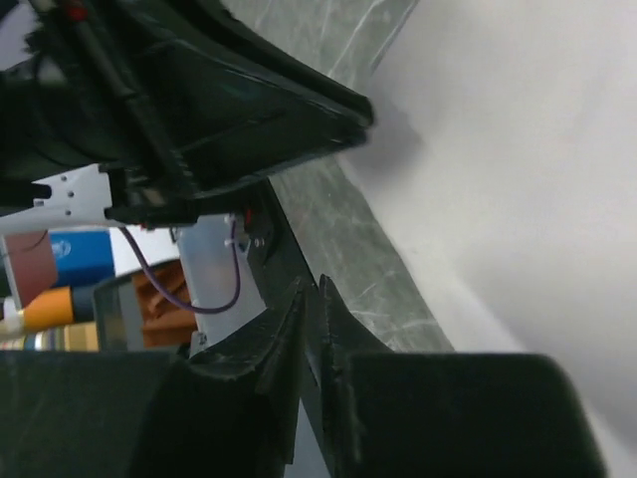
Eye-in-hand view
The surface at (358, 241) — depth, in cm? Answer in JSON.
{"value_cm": 29.7}
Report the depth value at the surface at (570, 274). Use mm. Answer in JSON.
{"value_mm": 162}
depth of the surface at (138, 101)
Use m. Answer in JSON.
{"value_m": 0.158}
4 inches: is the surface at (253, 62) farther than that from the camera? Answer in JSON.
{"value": true}
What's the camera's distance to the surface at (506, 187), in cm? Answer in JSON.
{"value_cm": 18.3}
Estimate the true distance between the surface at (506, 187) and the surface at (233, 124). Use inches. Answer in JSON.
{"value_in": 5.1}
